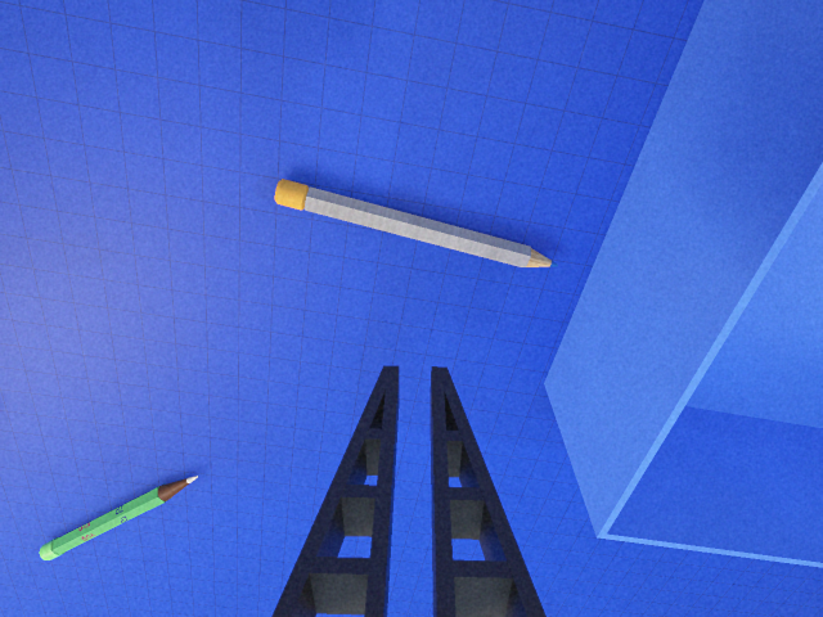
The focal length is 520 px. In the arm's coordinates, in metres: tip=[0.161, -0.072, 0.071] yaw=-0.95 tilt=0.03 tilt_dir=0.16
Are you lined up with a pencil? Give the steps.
Pencil: at (408, 225)
Going straight down, the gripper lands at: (414, 237)
Offset right in the image ~ -0.003 m
Offset up in the image ~ 0.005 m
Image right, in the arm's axes = (cos(yaw), sin(yaw)) = (cos(-0.95), sin(-0.95)) = (0.582, -0.813)
Image up, in the arm's axes = (-sin(yaw), cos(yaw)) = (0.813, 0.582)
Move = offset right * image right + offset up * image up = -0.003 * (0.582, -0.813) + 0.005 * (0.813, 0.582) = (0.002, 0.005) m
Goal = tip + move = (0.161, -0.072) + (0.002, 0.005) = (0.163, -0.067) m
Length of the move = sqrt(0.002**2 + 0.005**2) = 0.005 m
Lined up (within 0.02 m)? 0.005 < 0.02, so yes
